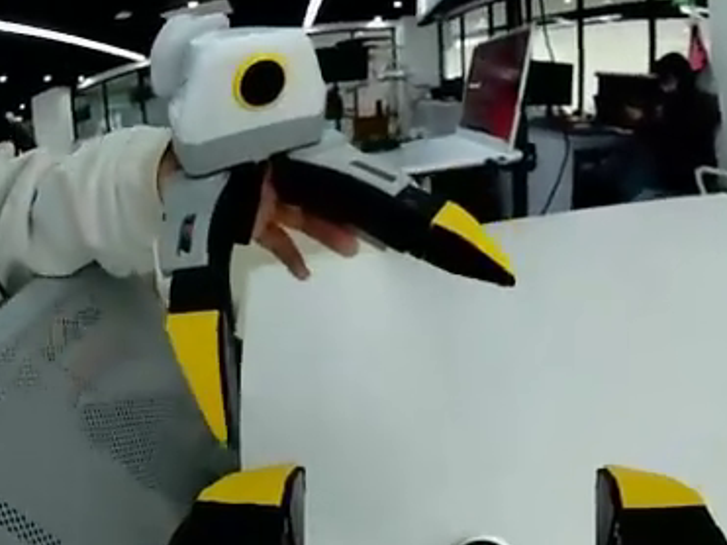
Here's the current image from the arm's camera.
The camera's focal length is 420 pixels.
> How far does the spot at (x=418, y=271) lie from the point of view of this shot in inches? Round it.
21
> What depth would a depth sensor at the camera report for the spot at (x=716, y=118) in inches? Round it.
60
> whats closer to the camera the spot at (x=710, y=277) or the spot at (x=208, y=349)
spot at (x=208, y=349)
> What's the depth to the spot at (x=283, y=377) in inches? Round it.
15
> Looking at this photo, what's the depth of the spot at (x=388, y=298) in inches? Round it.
19
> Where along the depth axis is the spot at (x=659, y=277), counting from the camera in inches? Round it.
17
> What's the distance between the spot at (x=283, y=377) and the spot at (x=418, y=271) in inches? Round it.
10
